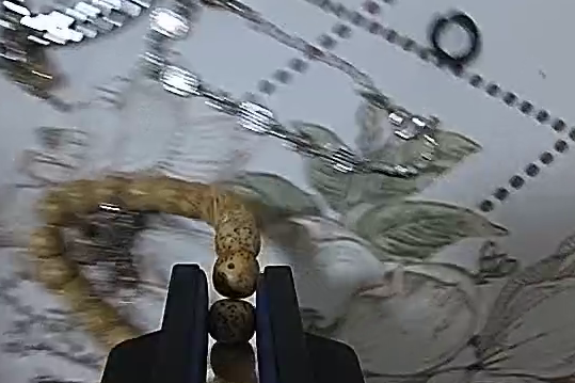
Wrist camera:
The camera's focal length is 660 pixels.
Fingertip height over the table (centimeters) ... 3
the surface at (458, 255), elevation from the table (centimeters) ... 0
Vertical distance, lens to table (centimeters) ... 16
